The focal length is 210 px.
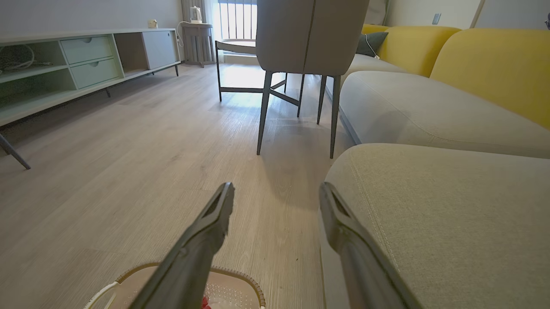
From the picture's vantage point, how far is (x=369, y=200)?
13.64 inches

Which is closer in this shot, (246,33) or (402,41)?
(402,41)

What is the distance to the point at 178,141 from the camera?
1222 mm

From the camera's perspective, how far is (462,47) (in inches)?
49.54

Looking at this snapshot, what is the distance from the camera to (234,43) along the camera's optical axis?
138.4 centimetres

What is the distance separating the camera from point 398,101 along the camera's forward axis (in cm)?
83.2

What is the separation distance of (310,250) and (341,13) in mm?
820

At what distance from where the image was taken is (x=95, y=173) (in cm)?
94.8

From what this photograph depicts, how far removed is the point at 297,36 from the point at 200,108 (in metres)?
1.14

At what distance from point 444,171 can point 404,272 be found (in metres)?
0.23

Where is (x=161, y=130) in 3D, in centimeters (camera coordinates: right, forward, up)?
(-71.6, 134.8, 15.3)

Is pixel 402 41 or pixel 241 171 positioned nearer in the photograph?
pixel 241 171

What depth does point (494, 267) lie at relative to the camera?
0.718 ft

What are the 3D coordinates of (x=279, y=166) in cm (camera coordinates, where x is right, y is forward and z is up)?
(2.8, 103.3, -5.9)

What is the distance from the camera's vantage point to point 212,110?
5.538ft

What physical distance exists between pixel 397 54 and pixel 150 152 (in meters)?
2.14

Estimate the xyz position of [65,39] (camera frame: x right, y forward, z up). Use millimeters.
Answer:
(-1297, 1268, 721)

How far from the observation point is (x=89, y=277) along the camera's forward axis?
1.790ft

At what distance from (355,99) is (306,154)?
1.469 ft

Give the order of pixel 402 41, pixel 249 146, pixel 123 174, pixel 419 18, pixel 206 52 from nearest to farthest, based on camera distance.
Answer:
1. pixel 123 174
2. pixel 249 146
3. pixel 402 41
4. pixel 419 18
5. pixel 206 52

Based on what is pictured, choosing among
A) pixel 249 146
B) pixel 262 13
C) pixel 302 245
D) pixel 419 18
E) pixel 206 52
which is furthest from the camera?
pixel 206 52

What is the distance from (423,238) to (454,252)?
1.30 inches

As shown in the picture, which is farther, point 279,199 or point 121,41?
point 121,41
